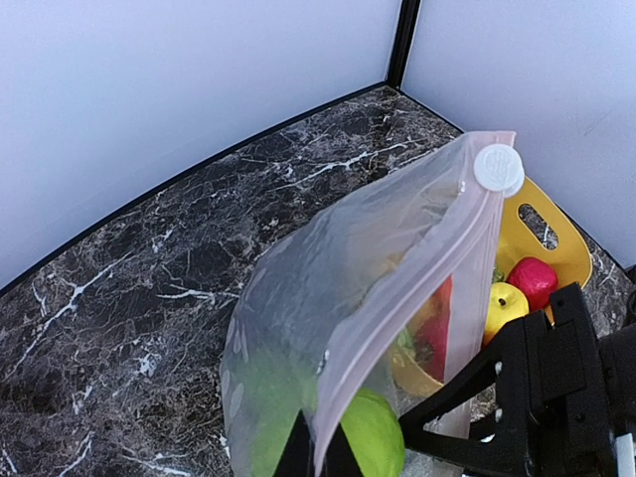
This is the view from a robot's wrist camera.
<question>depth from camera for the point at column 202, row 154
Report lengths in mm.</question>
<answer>571 mm</answer>
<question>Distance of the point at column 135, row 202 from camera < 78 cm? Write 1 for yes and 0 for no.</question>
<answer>1</answer>
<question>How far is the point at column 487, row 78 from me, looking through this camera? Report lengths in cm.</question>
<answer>59.1 cm</answer>
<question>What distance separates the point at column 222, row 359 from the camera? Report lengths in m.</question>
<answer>0.373 m</answer>
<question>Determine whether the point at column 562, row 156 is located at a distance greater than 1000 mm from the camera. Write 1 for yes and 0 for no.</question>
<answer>0</answer>
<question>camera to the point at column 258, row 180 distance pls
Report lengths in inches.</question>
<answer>21.2 in</answer>
